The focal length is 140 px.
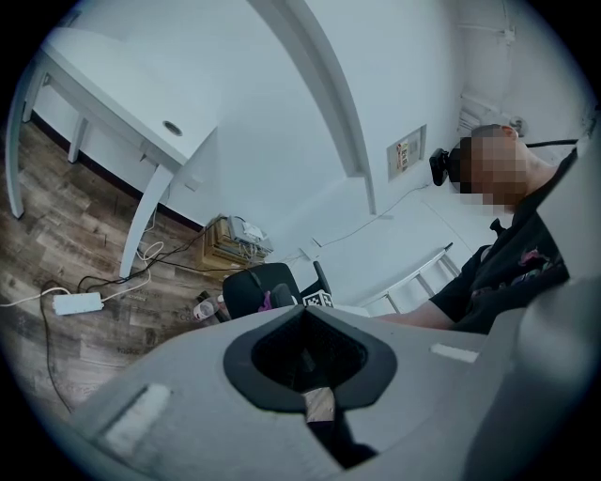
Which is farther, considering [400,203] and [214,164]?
[400,203]

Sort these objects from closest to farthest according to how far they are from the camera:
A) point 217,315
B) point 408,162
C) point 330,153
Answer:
point 217,315, point 330,153, point 408,162

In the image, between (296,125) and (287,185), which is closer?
(296,125)

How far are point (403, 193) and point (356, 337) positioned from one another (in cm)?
193.2

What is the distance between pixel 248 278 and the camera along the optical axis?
20.42 inches

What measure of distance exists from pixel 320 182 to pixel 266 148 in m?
0.53

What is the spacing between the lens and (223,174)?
809mm

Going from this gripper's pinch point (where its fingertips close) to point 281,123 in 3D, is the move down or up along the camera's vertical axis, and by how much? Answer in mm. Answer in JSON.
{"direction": "up", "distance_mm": 722}

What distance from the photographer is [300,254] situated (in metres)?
1.67

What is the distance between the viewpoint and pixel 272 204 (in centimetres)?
113.5

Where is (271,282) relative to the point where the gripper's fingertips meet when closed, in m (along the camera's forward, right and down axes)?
(0.541, -0.158, 0.167)

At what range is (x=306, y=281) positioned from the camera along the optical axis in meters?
1.69

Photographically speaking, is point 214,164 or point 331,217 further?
point 331,217

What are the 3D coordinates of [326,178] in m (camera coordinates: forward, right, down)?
(1.139, 0.193, -0.482)

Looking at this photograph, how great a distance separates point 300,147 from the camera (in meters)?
0.87

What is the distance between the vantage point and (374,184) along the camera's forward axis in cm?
117.6

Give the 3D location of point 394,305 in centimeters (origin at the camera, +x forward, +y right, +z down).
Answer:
(110.2, 84.3, 64.4)

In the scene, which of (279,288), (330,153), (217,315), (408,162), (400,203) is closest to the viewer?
(279,288)

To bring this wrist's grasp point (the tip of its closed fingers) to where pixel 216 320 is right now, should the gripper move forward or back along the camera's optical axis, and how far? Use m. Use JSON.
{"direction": "forward", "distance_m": 0.591}

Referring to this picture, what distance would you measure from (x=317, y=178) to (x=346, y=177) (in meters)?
0.28

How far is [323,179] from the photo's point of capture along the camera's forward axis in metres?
1.14

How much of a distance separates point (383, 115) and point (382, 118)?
2.7 centimetres

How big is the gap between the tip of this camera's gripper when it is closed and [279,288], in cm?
23.6

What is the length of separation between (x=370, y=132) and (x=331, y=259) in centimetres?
130.4

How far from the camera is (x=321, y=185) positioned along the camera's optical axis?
117.8 cm

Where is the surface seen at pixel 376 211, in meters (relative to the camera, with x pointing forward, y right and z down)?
(1.520, 0.835, -0.280)

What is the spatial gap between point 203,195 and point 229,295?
0.78 meters
